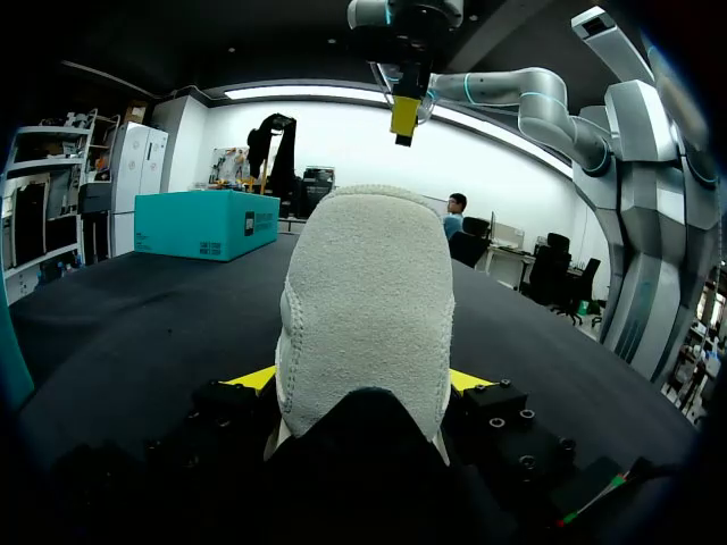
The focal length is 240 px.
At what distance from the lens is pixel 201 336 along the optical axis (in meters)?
0.175

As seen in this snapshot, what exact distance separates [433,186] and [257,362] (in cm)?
334.6

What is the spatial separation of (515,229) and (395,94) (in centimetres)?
399.1

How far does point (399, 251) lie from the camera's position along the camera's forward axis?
91mm

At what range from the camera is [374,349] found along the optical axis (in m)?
0.083

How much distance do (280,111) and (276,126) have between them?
1102 millimetres

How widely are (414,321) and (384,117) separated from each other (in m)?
3.518

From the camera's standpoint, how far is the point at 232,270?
14.65 inches

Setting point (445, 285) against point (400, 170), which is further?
point (400, 170)

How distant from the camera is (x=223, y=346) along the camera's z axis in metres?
0.170

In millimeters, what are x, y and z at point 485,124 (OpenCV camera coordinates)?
(1723, -2136, 2493)

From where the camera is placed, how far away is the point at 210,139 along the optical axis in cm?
268.8

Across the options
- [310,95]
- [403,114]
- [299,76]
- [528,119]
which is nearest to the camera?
[403,114]

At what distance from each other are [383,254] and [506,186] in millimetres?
4009

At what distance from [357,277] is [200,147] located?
415.2 cm

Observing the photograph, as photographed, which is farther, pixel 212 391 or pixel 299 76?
pixel 299 76

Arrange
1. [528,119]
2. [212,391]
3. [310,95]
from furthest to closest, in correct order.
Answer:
[310,95] > [528,119] > [212,391]

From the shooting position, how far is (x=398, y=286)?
8.9cm

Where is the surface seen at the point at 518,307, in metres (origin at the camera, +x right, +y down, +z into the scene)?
(0.303, 0.056, 0.389)

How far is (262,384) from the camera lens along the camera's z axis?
3.83 inches

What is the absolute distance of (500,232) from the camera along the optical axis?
3.236m

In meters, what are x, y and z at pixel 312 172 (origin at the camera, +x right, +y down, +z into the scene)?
(-0.570, -1.251, 2.593)

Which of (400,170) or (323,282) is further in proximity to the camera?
(400,170)
